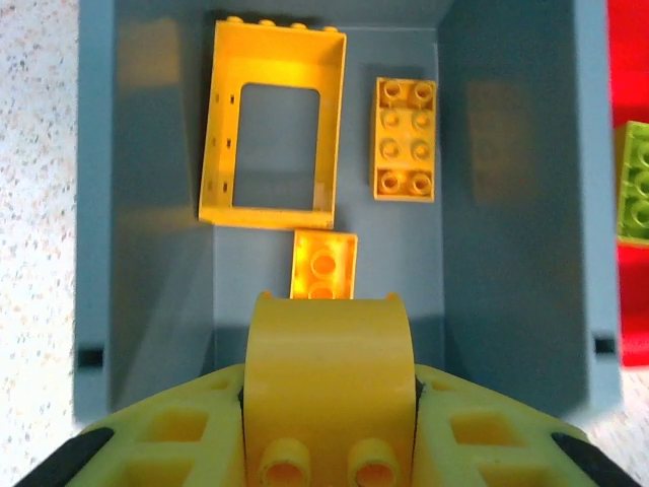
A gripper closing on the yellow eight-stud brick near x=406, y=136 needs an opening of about 3 cm.
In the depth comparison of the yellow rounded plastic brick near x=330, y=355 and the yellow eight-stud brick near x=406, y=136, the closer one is the yellow rounded plastic brick.
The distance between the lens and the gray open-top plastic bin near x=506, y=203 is 15 cm.
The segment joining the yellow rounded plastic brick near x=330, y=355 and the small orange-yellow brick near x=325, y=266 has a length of 12 cm.
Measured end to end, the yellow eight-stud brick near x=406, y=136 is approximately 7 cm.
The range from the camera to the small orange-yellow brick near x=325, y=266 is 20 cm.
